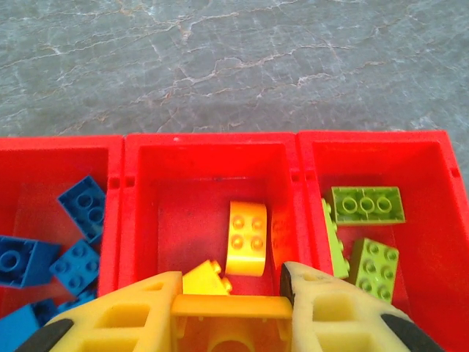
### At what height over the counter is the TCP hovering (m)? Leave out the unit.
0.16

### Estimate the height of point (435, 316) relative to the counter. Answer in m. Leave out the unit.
0.03

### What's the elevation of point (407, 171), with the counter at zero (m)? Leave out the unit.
0.05

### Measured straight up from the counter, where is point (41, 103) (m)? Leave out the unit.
0.00

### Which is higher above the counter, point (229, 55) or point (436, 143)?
point (436, 143)

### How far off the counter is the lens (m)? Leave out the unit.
0.26

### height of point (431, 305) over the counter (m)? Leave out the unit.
0.03

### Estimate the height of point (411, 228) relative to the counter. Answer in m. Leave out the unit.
0.03

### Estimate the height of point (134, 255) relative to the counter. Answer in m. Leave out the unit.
0.08

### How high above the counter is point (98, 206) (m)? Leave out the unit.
0.02

